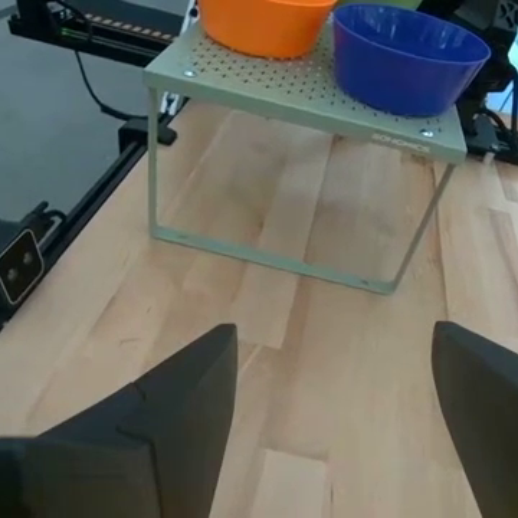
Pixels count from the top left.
Question: Is the orange bowl at (265, 28) less than 0.18 m from the gripper's fingertips? Return a boolean.
Answer: false

Question: Horizontal alignment with the solid dark blue mini bowl at (409, 58) requires moving which way, left or right? Reply in plain English.
Answer: I'd say right.

Question: distance camera the solid dark blue mini bowl at (409, 58)
Reply in plain English.
Answer: Somewhere near 0.301 m.

Question: In the gripper's frame of reference, is the solid dark blue mini bowl at (409, 58) up or down from the jaws' axis, and how much? Reply in plain English.
Answer: Shift 0.074 m up to line up.

